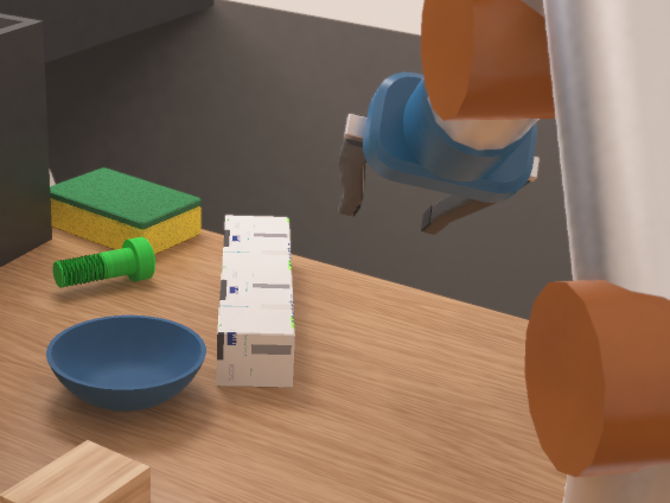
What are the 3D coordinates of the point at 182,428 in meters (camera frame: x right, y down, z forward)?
(-0.089, 0.104, 0.743)

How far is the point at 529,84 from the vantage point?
21.13 inches

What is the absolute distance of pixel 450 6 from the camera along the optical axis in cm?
54.8

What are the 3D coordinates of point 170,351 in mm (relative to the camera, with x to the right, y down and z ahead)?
(-103, 63, 799)

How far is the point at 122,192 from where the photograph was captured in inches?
39.37

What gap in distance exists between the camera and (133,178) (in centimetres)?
103.0

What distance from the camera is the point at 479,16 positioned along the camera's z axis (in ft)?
1.710

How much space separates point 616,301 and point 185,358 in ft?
1.290

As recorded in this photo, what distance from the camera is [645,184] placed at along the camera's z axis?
1.506 feet

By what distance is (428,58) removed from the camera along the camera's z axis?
57.9cm

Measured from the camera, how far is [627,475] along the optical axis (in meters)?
0.465

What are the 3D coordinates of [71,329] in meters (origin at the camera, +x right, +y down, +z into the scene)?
(-0.163, 0.048, 0.787)

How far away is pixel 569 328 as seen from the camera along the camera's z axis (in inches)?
18.03
